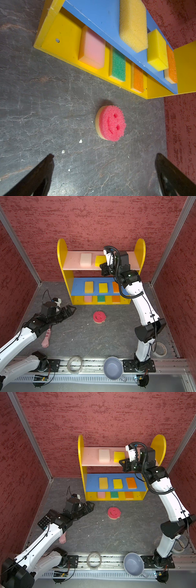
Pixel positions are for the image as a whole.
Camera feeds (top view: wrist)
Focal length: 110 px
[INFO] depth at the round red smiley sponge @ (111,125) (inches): 12.9
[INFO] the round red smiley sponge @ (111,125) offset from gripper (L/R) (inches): right: 0.9
